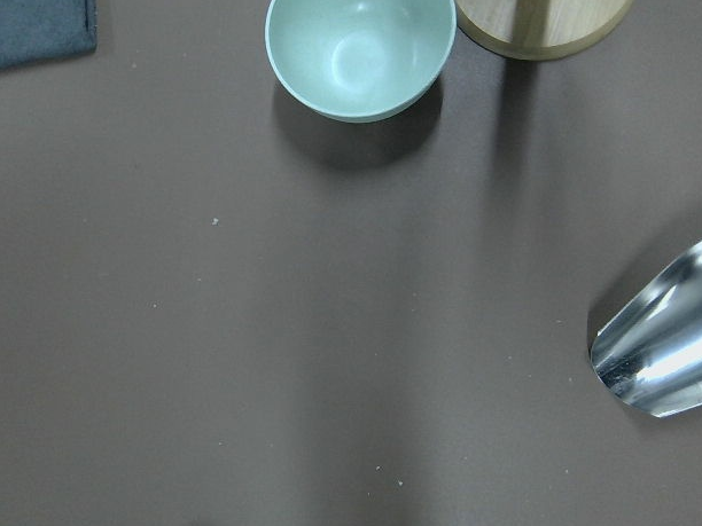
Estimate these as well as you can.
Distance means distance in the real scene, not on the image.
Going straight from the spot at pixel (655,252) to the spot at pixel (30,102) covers 52.4cm.
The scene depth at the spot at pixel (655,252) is 38.2cm.
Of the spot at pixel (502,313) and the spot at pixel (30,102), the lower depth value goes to the spot at pixel (502,313).
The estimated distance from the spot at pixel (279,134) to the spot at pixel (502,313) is 22.4cm.
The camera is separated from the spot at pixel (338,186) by 41.8cm.
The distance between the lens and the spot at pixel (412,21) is 40.4cm.
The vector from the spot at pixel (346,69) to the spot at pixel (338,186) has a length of 9.3cm.
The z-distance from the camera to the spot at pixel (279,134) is 42.9cm.
